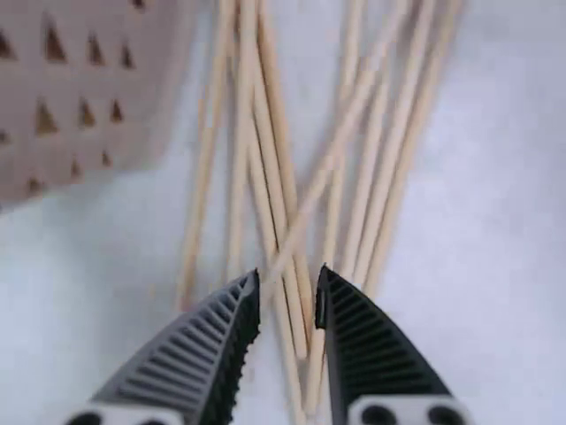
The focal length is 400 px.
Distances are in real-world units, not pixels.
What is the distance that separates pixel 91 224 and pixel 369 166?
119 mm

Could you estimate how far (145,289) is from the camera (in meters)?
0.179

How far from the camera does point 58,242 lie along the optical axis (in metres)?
0.176

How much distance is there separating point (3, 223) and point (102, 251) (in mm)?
45

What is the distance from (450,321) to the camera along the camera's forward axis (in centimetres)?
16.8

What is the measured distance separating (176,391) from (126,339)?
0.121 m

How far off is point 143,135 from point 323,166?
0.228 ft

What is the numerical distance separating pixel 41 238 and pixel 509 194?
194 mm

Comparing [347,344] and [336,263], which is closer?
[347,344]

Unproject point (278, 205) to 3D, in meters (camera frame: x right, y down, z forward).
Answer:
(-0.002, -0.003, 0.161)

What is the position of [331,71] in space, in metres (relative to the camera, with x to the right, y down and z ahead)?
(0.017, -0.051, 0.143)

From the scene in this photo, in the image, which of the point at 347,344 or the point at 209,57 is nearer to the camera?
the point at 347,344

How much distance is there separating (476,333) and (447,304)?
0.018 metres

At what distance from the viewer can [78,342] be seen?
19.1cm

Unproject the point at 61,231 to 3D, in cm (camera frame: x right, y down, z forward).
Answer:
(-9.6, 0.8, 17.4)

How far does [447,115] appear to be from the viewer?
14.5cm

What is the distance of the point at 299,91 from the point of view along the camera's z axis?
14.6 cm

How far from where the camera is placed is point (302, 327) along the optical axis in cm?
17.7

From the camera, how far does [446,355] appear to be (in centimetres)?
17.2

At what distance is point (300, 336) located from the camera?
178mm
